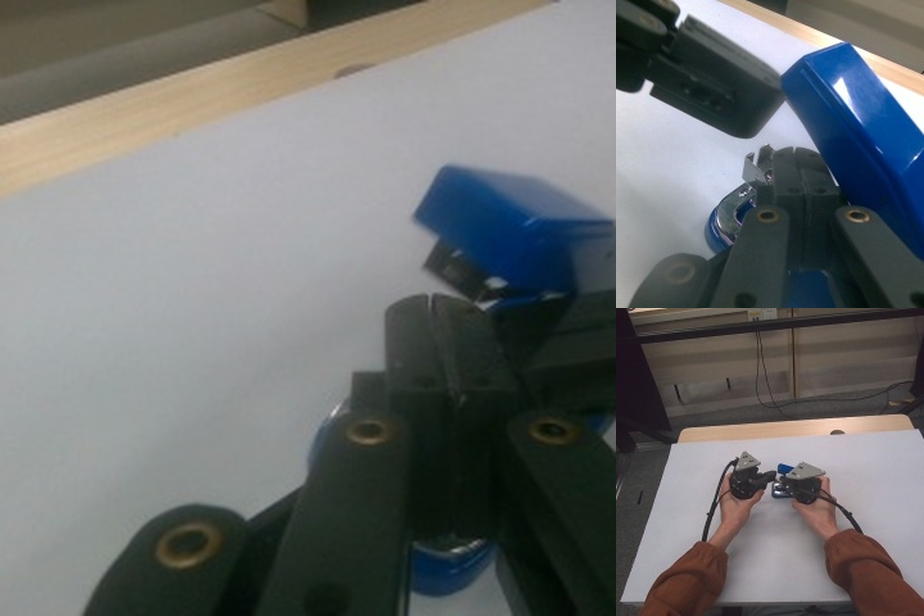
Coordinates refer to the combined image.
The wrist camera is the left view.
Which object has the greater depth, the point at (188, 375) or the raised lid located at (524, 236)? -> the point at (188, 375)
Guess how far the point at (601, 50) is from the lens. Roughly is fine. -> ~35 cm
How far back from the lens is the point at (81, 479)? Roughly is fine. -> ~16 cm
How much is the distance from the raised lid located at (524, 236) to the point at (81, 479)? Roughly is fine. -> ~14 cm
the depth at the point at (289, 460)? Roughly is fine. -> ~17 cm
